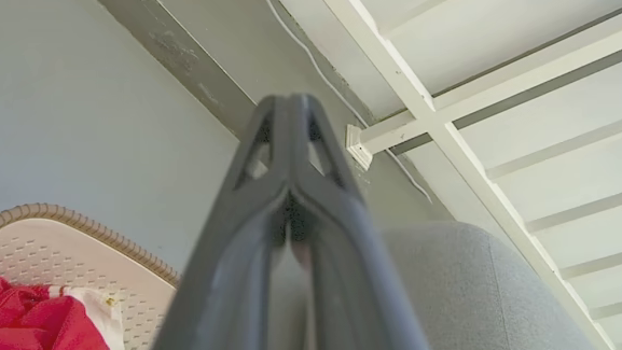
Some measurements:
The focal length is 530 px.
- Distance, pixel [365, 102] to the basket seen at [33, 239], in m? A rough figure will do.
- About 0.84 meters.
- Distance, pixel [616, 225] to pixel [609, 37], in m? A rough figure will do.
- About 0.50 meters.
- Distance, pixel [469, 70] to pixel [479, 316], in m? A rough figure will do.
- About 0.53 meters.
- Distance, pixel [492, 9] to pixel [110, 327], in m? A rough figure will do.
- About 0.77 meters.
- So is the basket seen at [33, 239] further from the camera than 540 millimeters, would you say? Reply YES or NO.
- NO.
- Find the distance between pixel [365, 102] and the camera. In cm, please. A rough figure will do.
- About 116 centimeters.
